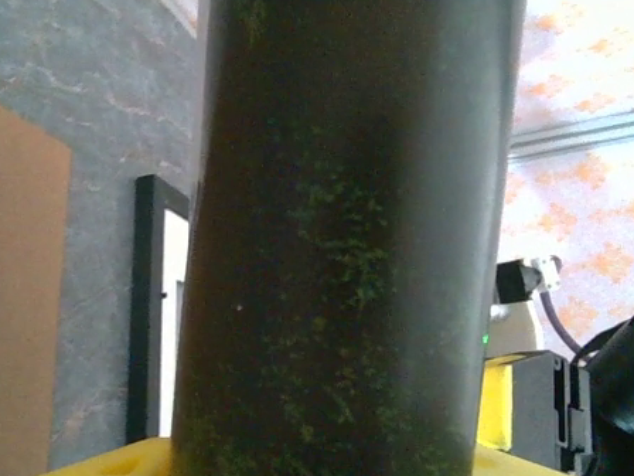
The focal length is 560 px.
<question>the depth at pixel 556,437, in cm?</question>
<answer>roughly 24.6cm</answer>
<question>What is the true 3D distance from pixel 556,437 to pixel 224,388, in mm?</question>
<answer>roughly 230mm</answer>
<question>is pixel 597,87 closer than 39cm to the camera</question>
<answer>nope</answer>
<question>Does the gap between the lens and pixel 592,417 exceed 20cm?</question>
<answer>yep</answer>
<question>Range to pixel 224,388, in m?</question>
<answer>roughly 0.061m</answer>
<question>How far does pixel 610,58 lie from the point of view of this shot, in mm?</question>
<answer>roughly 701mm</answer>
